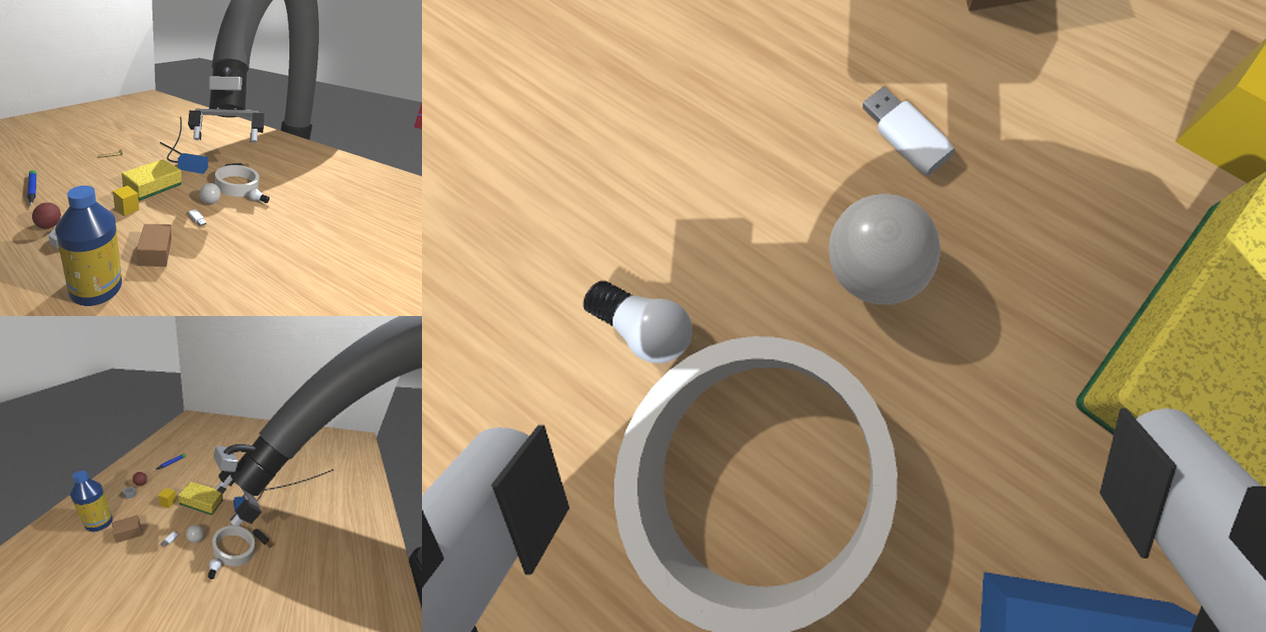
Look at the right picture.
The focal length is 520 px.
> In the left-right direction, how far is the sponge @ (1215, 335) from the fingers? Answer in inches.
Centering the tool tip on the sponge @ (1215, 335) calls for a sideways translation of 5 inches right.
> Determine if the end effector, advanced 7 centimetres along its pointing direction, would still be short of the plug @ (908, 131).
yes
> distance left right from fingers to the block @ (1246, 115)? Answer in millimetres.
To line the gripper up with the block @ (1246, 115), it needs to move 150 millimetres right.
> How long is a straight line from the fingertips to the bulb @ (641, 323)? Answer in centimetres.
Distance from the claw tips to the bulb @ (641, 323) is estimated at 11 centimetres.
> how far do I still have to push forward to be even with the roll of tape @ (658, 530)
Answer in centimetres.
In the gripper's forward direction, the gap from the tips to the roll of tape @ (658, 530) measures 6 centimetres.
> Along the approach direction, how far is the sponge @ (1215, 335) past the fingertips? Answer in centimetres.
Moving straight along its axis, the tool tip reaches the level of the sponge @ (1215, 335) after 7 centimetres.
